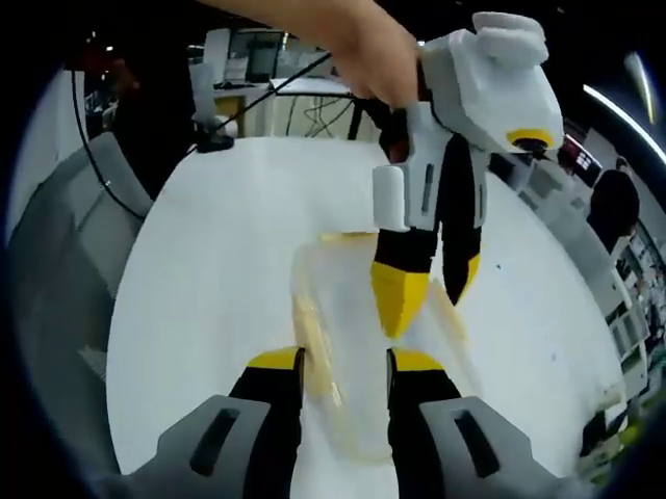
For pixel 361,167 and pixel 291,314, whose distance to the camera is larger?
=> It would be pixel 361,167.
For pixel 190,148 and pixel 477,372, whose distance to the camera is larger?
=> It would be pixel 190,148.
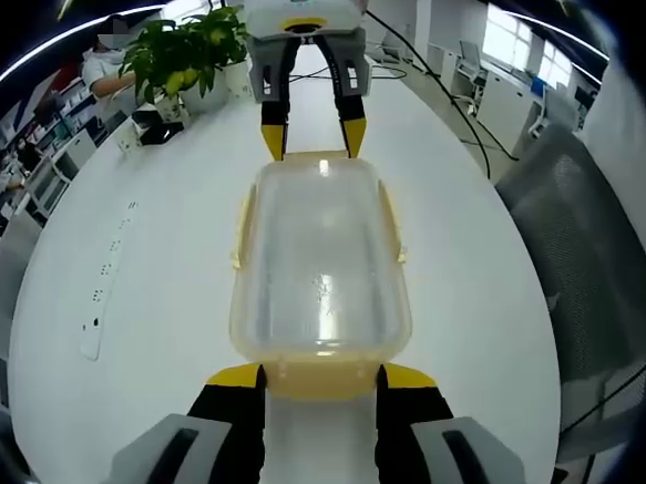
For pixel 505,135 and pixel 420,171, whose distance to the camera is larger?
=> It would be pixel 505,135.
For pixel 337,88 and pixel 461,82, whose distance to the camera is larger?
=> It would be pixel 461,82.
